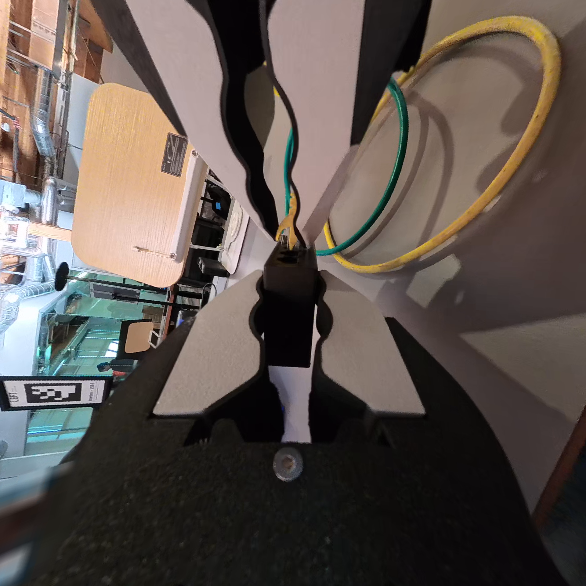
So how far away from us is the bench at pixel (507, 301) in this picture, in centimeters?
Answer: 12.5 centimeters
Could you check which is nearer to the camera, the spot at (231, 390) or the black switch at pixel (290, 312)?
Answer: The spot at (231, 390)
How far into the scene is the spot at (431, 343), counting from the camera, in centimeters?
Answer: 15.5 centimeters
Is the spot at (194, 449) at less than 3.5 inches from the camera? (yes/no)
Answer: Yes
